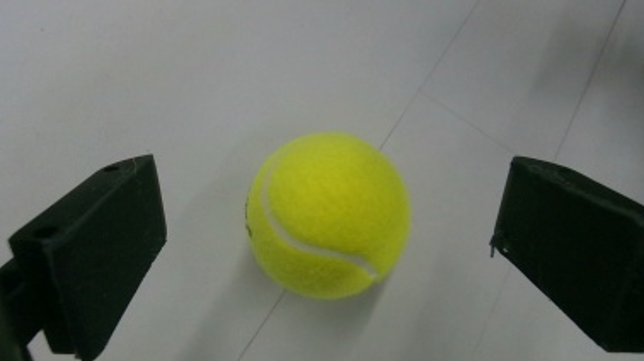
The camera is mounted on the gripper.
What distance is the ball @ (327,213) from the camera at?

12 cm

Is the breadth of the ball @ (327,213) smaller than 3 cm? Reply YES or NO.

NO

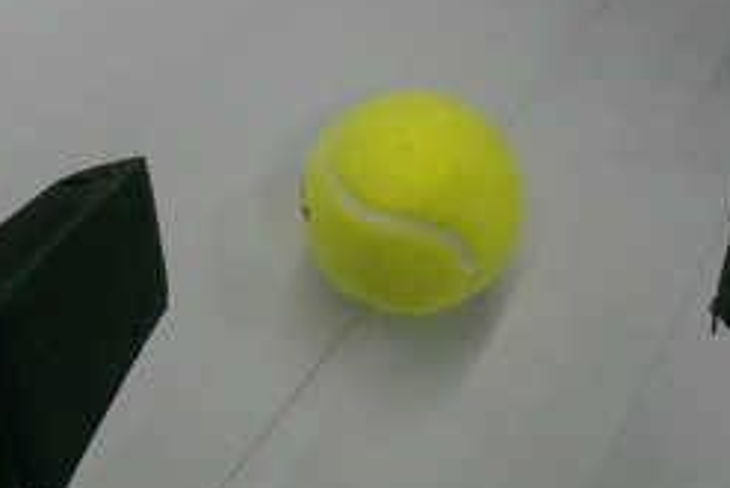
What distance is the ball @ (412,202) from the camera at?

17 cm

